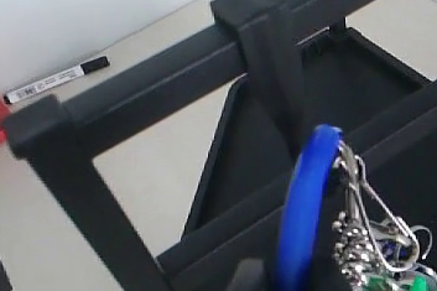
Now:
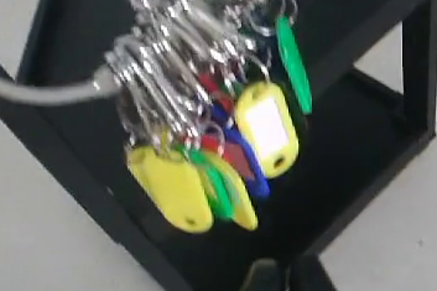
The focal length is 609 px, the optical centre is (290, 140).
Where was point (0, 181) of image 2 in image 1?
out of view
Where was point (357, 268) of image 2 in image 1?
out of view
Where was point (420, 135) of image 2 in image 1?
out of view
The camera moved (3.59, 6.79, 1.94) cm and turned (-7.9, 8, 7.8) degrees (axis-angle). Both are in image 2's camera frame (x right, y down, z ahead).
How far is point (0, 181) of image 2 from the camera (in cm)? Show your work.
Same point in image 1: out of view, so can't triangulate
Depth ≈ 52.3 cm
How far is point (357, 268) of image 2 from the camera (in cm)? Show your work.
Same point in image 1: out of view, so can't triangulate
Depth ≈ 42.0 cm
